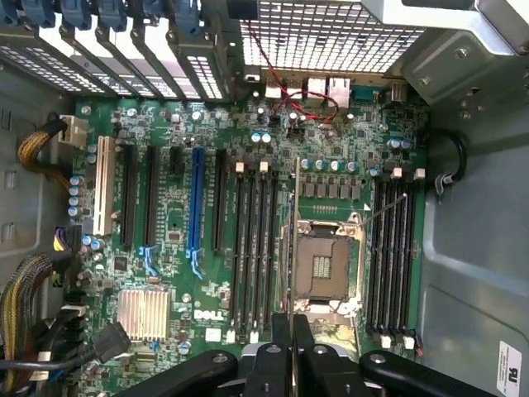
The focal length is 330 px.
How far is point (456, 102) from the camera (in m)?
0.25
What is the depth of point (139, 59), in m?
0.21
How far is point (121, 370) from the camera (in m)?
0.30
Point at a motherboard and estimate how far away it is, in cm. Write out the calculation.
Location: (226, 217)
Endpoints: (83, 248), (420, 244)
Apparent size = √((420 - 83)² + (248 - 244)²) = 337 px
True size ≈ 30.1 cm
Depth = focal length · true size / apparent size = 330 · 30.1 / 337 = 29.5 cm
